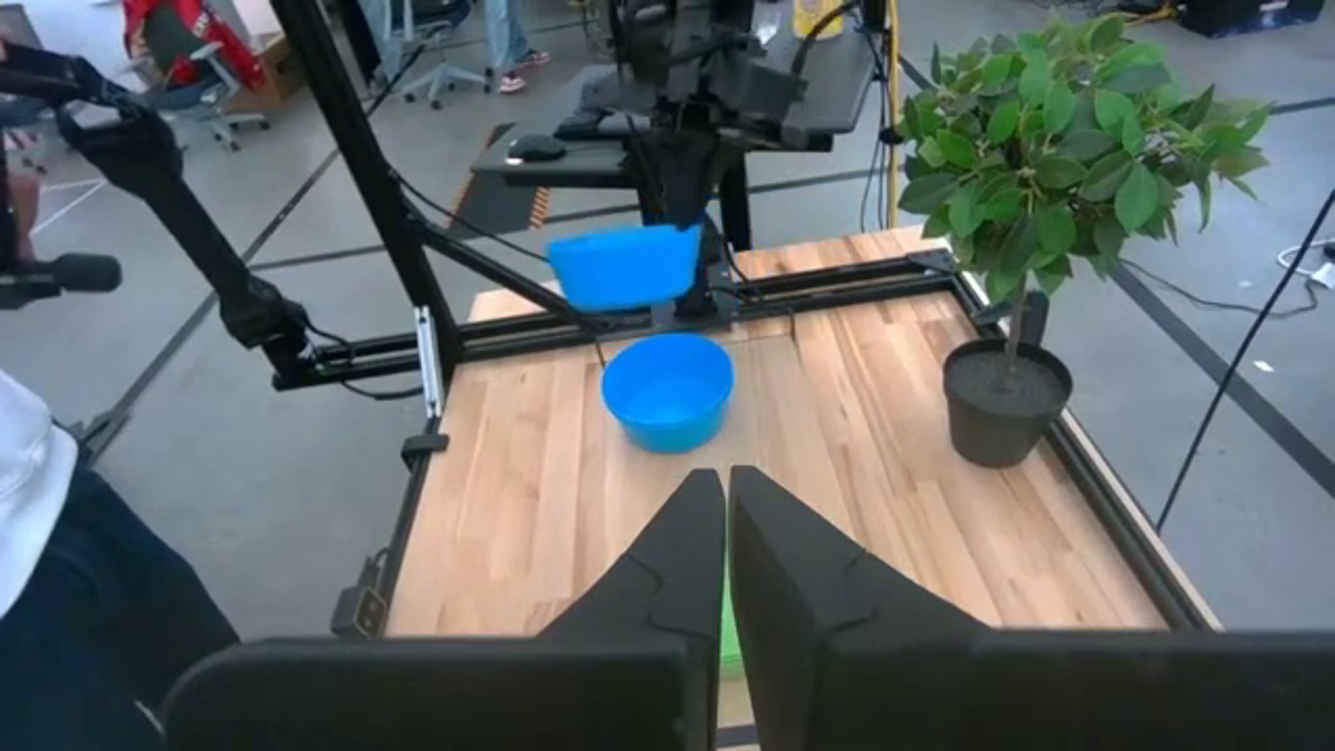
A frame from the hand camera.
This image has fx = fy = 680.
### is the bright blue round plastic bowl located at (670, 374) too wide for a gripper opening of 20 centimetres?
[A] No [B] Yes
A

### From the dark pot located at (1004, 416), in which camera directions and by how much does the bright blue round plastic bowl located at (670, 374) lie? Left/right, up/down, forward/back please.
[A] right by 32.2 centimetres / up by 4.0 centimetres / back by 0.7 centimetres [B] left by 32.2 centimetres / up by 4.0 centimetres / back by 0.7 centimetres [C] right by 32.2 centimetres / down by 4.0 centimetres / back by 0.7 centimetres [D] left by 32.2 centimetres / down by 4.0 centimetres / back by 0.7 centimetres
B

